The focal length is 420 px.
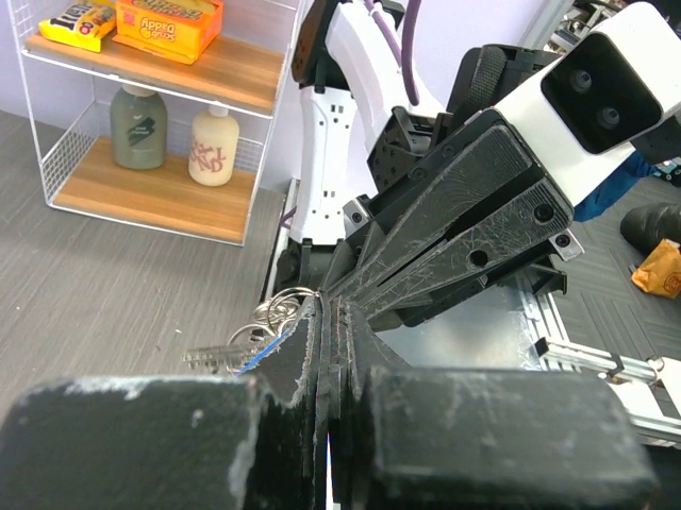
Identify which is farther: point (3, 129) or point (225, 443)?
point (3, 129)

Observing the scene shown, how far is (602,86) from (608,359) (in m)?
0.777

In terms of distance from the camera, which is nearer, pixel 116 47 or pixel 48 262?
pixel 116 47

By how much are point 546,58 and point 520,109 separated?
0.077 meters

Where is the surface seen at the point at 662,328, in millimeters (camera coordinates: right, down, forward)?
(1923, 429, 2473)

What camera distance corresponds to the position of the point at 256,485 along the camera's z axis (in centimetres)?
3.9

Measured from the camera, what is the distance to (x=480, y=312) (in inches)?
30.76

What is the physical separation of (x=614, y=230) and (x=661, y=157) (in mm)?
3585

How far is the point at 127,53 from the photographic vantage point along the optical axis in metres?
0.521

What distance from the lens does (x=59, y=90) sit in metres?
0.698

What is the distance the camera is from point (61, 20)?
0.487 meters

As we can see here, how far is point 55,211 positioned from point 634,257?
11.327 feet

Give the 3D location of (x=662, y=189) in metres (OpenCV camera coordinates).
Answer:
(3.062, -0.647, 3.939)

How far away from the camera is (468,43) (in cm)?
65.8

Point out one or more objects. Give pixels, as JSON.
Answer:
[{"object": "keyring", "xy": [279, 310]}]

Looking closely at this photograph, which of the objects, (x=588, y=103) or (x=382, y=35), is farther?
(x=382, y=35)

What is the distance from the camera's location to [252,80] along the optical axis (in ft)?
1.881

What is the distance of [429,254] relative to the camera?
0.563ft
